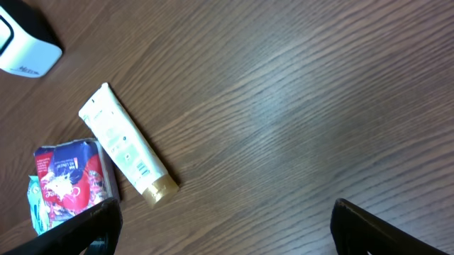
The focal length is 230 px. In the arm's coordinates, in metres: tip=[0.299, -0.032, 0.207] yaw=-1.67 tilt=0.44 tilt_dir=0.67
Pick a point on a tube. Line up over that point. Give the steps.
Tube: at (103, 113)
Where the gripper would land: (276, 135)
Error right in the image: about -0.271 m
Error up in the image: about 0.020 m
Image right, in the arm's axes = (cos(yaw), sin(yaw)) = (cos(-1.67), sin(-1.67)) = (-0.099, -0.995)
Image up, in the arm's axes = (-sin(yaw), cos(yaw)) = (0.995, -0.099)
Move = error right * image right + error up * image up = -0.271 * (-0.099, -0.995) + 0.020 * (0.995, -0.099) = (0.047, 0.268) m
Target = tip + move = (0.299, -0.032) + (0.047, 0.268) = (0.346, 0.236) m
Length of the move = sqrt(0.047^2 + 0.268^2) = 0.272 m
Lined up before the move (within 0.02 m)? 0.272 >= 0.02, so no
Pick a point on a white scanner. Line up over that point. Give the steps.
White scanner: at (30, 50)
Where the gripper would land: (276, 135)
Error right in the image: about -0.392 m
Error up in the image: about 0.121 m
Image right, in the arm's axes = (cos(yaw), sin(yaw)) = (cos(-1.67), sin(-1.67)) = (-0.099, -0.995)
Image up, in the arm's axes = (-sin(yaw), cos(yaw)) = (0.995, -0.099)
Move = error right * image right + error up * image up = -0.392 * (-0.099, -0.995) + 0.121 * (0.995, -0.099) = (0.159, 0.378) m
Target = tip + move = (0.299, -0.032) + (0.159, 0.378) = (0.458, 0.346) m
Length of the move = sqrt(0.159^2 + 0.378^2) = 0.410 m
Lined up before the move (within 0.02 m)? 0.410 >= 0.02, so no
